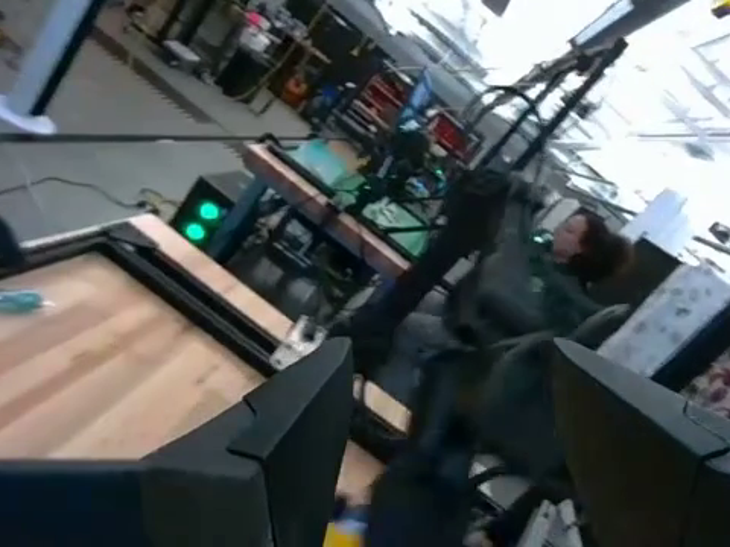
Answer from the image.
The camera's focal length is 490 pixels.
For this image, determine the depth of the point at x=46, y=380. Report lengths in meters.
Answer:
About 0.50 m.
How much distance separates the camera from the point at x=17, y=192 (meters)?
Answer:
About 2.19 m.
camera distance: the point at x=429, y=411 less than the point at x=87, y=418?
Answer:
Yes.
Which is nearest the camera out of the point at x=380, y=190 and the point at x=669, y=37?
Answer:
The point at x=380, y=190.
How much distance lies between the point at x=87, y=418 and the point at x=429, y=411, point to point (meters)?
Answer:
About 0.35 m.
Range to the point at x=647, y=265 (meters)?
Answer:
About 3.65 m.
